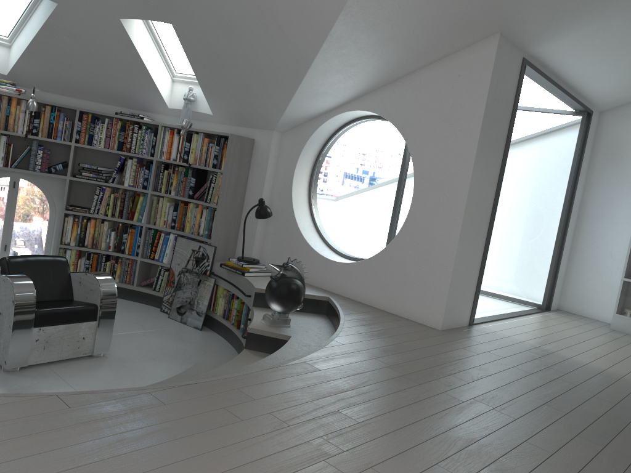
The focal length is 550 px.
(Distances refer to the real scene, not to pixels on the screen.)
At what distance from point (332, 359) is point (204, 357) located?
199cm

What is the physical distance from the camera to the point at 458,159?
4510 mm

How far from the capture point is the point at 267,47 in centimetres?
459

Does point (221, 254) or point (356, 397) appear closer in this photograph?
point (356, 397)

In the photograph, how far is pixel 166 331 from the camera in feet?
17.7

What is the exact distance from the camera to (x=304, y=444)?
2.17 metres

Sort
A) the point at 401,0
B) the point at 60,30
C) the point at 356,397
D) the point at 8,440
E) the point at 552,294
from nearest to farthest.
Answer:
the point at 8,440, the point at 356,397, the point at 401,0, the point at 60,30, the point at 552,294

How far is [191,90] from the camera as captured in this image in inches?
240

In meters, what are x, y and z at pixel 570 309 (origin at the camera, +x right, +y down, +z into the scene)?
(3.13, 1.10, 6.69)

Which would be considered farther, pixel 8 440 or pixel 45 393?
pixel 45 393

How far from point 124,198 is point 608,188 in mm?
5677

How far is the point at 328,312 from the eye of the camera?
497 centimetres

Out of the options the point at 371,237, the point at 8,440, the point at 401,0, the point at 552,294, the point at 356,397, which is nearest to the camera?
the point at 8,440

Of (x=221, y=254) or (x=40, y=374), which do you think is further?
(x=221, y=254)

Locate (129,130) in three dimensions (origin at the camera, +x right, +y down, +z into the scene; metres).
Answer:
(-2.10, -1.01, 6.15)

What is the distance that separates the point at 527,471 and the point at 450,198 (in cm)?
258

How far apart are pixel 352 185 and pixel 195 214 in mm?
29922

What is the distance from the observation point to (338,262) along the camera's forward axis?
527cm

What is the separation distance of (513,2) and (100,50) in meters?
4.02

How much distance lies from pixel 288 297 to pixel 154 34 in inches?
129

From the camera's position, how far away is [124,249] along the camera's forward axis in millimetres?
6248

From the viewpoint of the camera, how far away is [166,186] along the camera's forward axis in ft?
20.2

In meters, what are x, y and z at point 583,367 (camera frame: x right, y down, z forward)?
(2.03, 1.12, 4.14)
